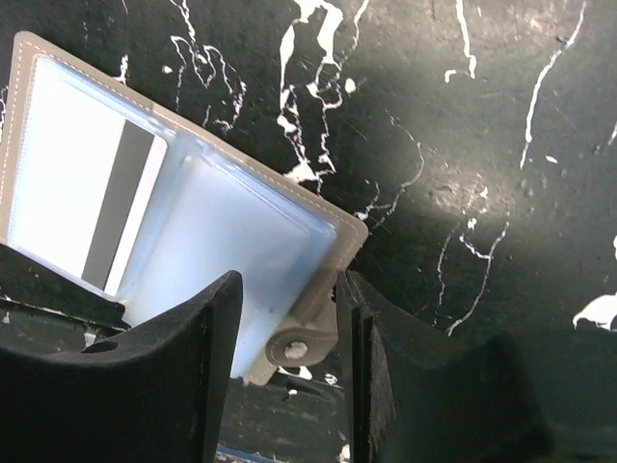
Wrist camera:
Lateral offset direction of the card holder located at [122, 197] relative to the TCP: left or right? left
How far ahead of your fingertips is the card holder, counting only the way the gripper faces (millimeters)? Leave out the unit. 38
